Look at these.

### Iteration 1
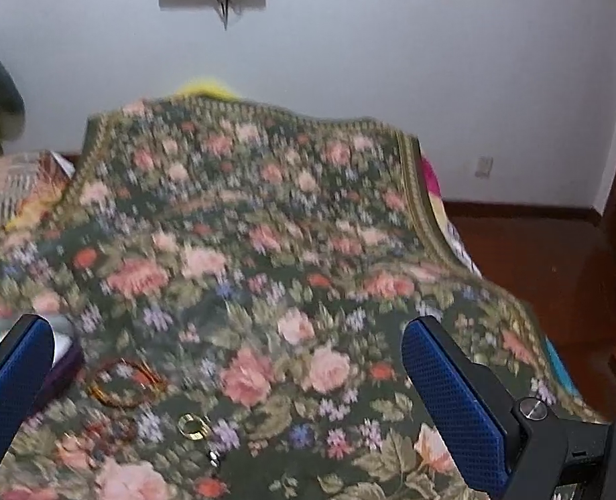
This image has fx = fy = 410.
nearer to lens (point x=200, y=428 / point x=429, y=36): Point x=200, y=428.
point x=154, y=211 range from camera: 0.7 m.
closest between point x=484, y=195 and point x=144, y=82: Point x=144, y=82.
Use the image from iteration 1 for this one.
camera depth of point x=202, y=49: 1.4 m.

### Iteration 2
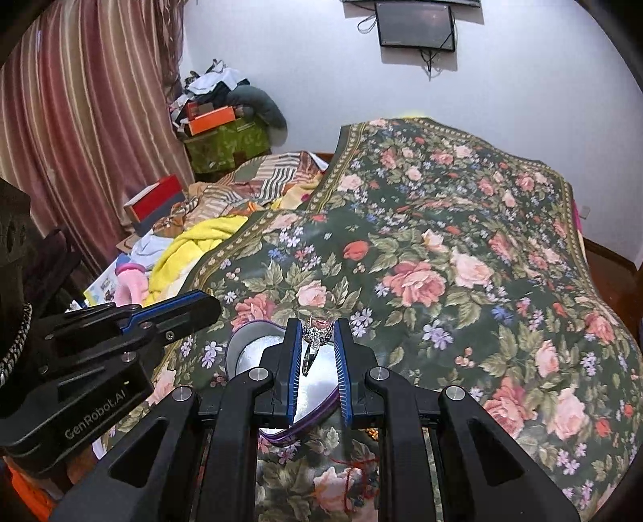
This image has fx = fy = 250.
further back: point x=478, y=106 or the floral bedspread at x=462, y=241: Point x=478, y=106.
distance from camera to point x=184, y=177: 1.5 m.
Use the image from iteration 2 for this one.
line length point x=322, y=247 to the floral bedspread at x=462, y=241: 0.2 m.
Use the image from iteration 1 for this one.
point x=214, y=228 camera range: 0.5 m.
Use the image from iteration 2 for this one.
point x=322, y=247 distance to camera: 0.3 m.
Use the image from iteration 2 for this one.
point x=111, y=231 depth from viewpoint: 1.2 m.
